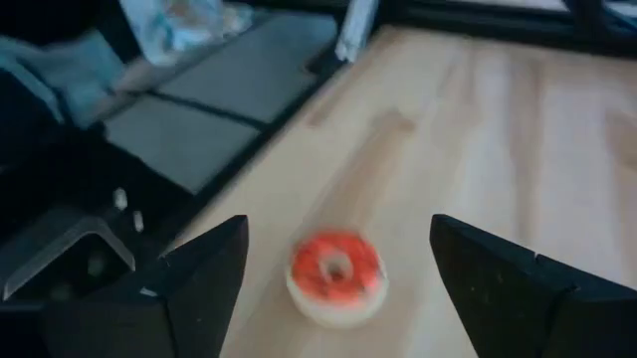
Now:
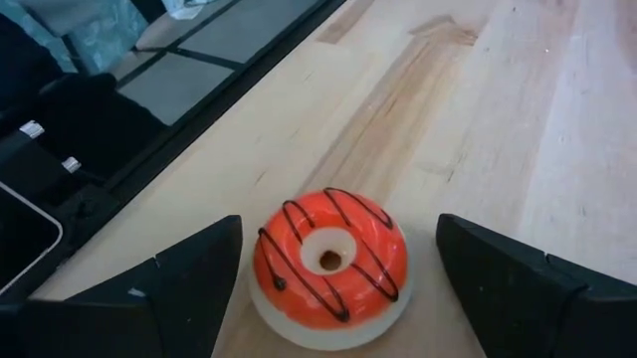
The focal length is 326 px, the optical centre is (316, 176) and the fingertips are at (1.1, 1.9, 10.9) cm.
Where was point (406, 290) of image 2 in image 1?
[379, 295]
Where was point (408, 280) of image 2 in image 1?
[380, 289]
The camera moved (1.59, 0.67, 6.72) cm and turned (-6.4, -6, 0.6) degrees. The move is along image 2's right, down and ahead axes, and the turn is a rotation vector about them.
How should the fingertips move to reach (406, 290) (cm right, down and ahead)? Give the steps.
Match in image 1: (379, 295)
Lens distortion: small
With the camera's turn undone = (379, 295) rotated by (6.4, 6, -0.6) degrees = (414, 257)
Parallax in y = 257 - 290 = -33 px
Pixels from centre = 257 - 176 = 81 px
Depth = (focal length × move down - pixels from centre × move ahead) / parallax = (326 × 0.67 - 81 × 6.72) / (-33) = (218.42 - 544.32) / (-33) = -325.9 / (-33) = 9.9 cm
Right of the camera = (x - centre x) × depth / focal length = (406 - 316) × 9.9 / 326 = 2.7 cm
Down from the camera = (y - centre y) × depth / focal length = (290 - 176) × 9.9 / 326 = 3.5 cm
From the fingertips = (right, down, depth) - fingertips = (2.7, 3.5, 9.9) - (1.1, 1.9, 10.9) = (1.6, 1.6, -1.0) cm
Would the fingertips close on that exact spot? maybe
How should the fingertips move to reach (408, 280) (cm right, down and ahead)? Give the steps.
Match in image 1: (380, 289)
Lens distortion: small
With the camera's turn undone = (380, 289) rotated by (6.4, 6, -0.6) degrees = (415, 251)
Parallax in y = 251 - 280 = -29 px
Pixels from centre = 251 - 176 = 75 px
Depth = (focal length × move down - pixels from centre × move ahead) / parallax = (326 × 0.67 - 75 × 6.72) / (-29) = (218.42 - 504) / (-29) = -285.58 / (-29) = 9.8 cm
Right of the camera = (x - centre x) × depth / focal length = (408 - 316) × 9.8 / 326 = 2.8 cm
Down from the camera = (y - centre y) × depth / focal length = (280 - 176) × 9.8 / 326 = 3.1 cm
From the fingertips = (right, down, depth) - fingertips = (2.8, 3.1, 9.8) - (1.1, 1.9, 10.9) = (1.7, 1.2, -1.1) cm
Would the fingertips close on that exact spot? yes
